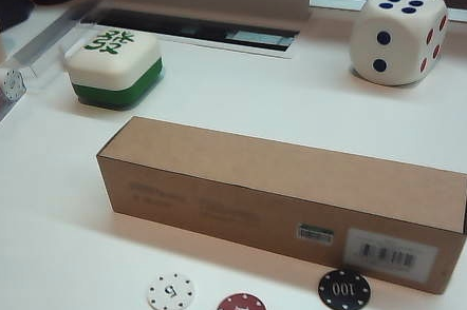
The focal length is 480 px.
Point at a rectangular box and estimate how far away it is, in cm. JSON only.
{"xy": [383, 218], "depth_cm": 33.3}
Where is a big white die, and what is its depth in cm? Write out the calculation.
Position in the image: (402, 23)
Edge pixels: (354, 24), (440, 46)
Size in pixels = sqrt((440 - 354)^2 + (46 - 24)^2) = 89 px
Real size: about 10.1 cm
Depth = focal length * real size / size in pixels = 480 * 10.1 / 89 = 54.5 cm
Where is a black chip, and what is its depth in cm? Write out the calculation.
Position in the image: (342, 289)
Edge pixels: (318, 291), (370, 291)
Size in pixels = 370 - 318 = 52 px
Real size: about 3.8 cm
Depth = focal length * real size / size in pixels = 480 * 3.8 / 52 = 35.1 cm
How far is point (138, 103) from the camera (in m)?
0.59
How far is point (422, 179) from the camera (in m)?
0.35
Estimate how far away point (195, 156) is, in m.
0.40
